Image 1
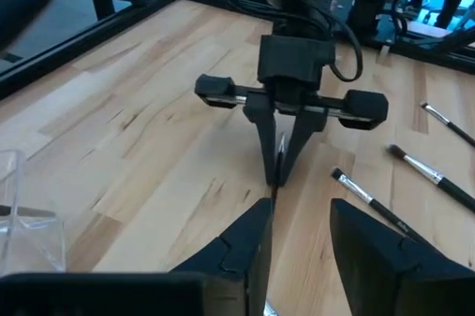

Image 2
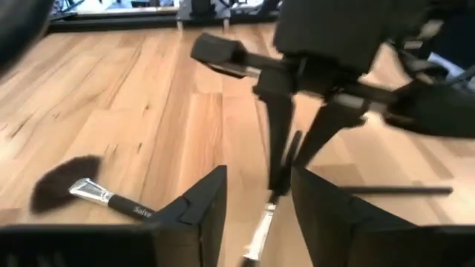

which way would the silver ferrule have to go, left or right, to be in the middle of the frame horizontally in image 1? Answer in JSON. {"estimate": "left"}
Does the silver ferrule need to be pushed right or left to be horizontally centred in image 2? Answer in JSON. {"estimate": "right"}
